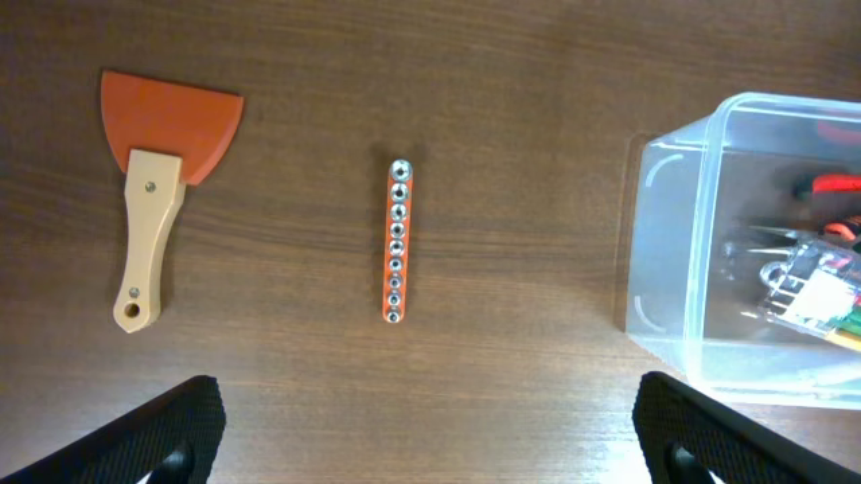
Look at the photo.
<question>State the lateral offset of the orange spatula seen at x=171, y=121 with respect to the gripper tips. I need it in inches. Positive means right.</question>
<answer>-7.3</answer>
<question>For this image, determine the depth of the orange spatula seen at x=171, y=121. I need it in inches.</question>
<answer>12.3</answer>
<question>In which lateral direction, left or right, does the container seen at x=805, y=127 sit relative to the gripper?</question>
<answer>right</answer>
<question>gripper pushed 18 inches where it points... still short of the container seen at x=805, y=127? Reply YES or NO.</question>
<answer>NO</answer>
<question>In the end effector's frame, where vertically is the container seen at x=805, y=127 compared with the gripper's line of pointing, in inches? Positive means down.</question>
<answer>-0.5</answer>
